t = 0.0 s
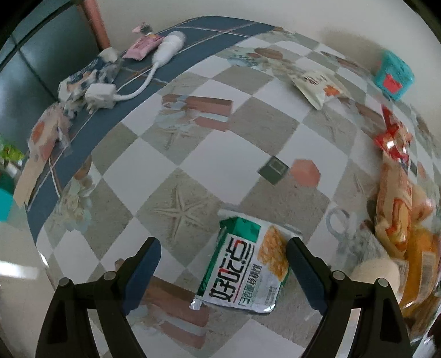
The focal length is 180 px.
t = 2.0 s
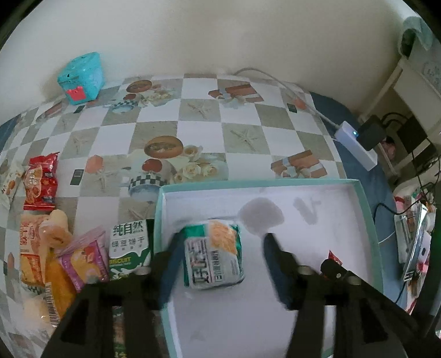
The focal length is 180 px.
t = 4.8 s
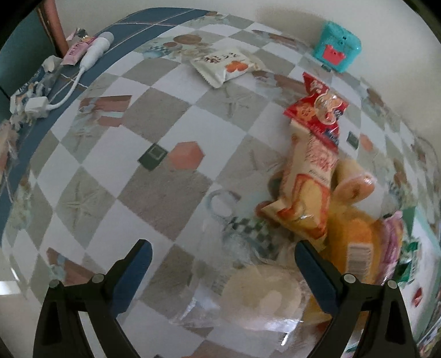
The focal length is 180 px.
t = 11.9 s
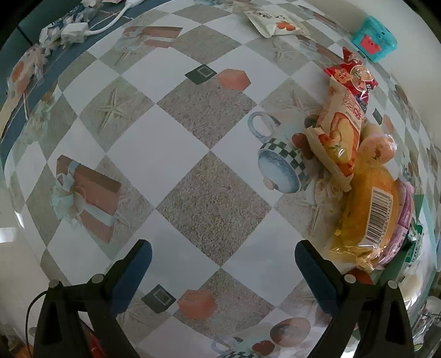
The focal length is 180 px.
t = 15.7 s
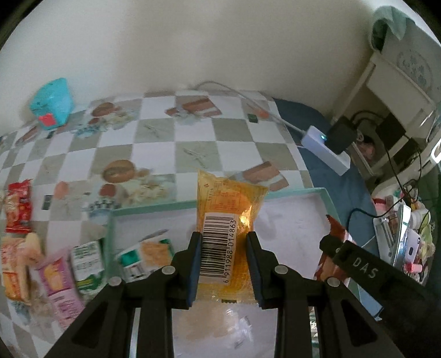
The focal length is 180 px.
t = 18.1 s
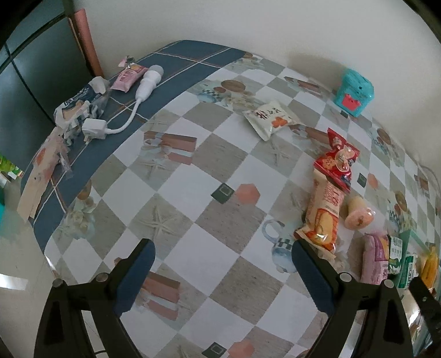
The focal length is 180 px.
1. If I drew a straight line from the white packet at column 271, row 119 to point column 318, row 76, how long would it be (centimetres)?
27.4 centimetres
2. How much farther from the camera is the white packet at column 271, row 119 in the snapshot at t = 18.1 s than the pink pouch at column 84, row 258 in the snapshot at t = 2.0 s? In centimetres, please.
15.0 centimetres
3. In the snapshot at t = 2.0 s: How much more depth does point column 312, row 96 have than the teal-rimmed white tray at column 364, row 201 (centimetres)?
16.5 centimetres
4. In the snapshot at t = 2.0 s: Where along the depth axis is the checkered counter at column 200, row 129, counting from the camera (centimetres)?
25.1 centimetres
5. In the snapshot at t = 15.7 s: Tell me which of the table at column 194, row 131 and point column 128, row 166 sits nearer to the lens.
point column 128, row 166
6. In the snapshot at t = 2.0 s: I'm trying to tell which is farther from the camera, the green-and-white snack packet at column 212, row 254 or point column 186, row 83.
point column 186, row 83
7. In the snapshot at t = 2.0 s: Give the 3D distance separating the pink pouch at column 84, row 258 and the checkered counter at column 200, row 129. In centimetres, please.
21.8 centimetres
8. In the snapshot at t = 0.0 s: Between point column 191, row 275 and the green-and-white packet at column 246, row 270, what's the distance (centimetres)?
5.0 centimetres
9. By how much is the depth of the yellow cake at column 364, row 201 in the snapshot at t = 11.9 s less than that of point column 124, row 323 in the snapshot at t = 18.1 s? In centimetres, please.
3.2 centimetres
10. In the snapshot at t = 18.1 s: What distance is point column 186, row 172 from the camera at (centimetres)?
23.5 centimetres
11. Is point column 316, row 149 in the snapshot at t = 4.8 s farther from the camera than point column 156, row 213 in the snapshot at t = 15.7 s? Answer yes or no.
no
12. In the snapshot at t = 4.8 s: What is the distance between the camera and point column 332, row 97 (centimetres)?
14.7 centimetres
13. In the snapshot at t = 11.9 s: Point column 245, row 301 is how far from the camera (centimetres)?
11.8 centimetres
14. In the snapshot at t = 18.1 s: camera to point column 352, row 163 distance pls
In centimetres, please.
22.5 centimetres
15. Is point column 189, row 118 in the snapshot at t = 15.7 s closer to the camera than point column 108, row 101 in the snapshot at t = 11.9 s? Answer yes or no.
no
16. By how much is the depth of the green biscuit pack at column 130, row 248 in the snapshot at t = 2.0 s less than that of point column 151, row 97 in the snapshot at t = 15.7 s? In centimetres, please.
17.9 centimetres
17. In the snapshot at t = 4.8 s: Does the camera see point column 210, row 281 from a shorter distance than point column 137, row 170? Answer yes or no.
yes
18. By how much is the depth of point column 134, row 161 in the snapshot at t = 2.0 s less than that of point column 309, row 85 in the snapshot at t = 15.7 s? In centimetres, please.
17.4 centimetres
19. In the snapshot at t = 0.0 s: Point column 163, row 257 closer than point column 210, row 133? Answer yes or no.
yes
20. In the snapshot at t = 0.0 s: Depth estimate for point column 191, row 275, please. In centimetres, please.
12.1 centimetres
